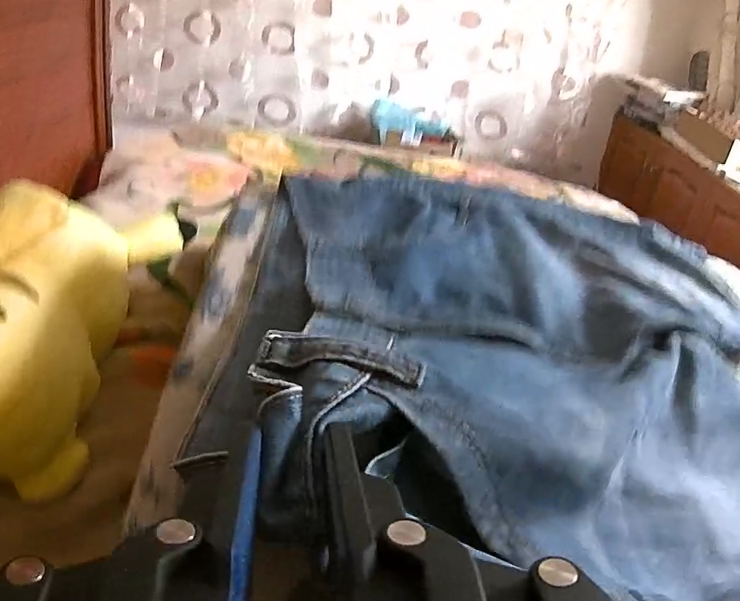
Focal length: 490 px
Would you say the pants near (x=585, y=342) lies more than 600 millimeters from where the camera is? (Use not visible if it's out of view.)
no
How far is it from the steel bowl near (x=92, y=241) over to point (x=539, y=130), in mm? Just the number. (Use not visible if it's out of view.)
not visible
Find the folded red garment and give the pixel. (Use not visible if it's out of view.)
not visible
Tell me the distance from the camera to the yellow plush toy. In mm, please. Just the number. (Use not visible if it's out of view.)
302
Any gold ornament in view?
no
